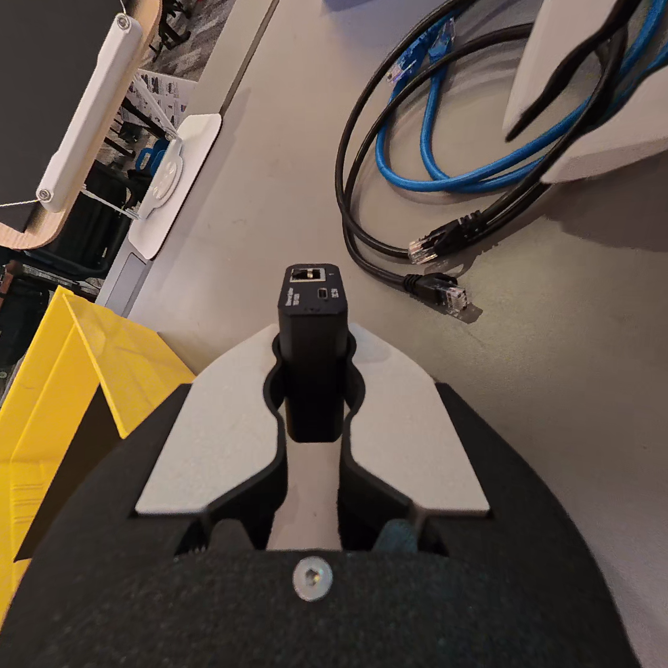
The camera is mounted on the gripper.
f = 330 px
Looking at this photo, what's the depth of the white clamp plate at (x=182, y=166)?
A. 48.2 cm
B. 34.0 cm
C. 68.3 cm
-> A
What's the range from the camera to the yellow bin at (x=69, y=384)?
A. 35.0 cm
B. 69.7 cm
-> A
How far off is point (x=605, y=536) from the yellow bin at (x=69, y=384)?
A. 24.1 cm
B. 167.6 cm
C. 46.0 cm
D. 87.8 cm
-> C
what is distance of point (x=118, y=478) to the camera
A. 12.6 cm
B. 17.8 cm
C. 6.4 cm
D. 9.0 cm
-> C
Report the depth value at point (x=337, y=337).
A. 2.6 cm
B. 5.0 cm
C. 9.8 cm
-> C
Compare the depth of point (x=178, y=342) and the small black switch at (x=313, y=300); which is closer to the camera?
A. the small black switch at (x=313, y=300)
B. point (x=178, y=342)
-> A
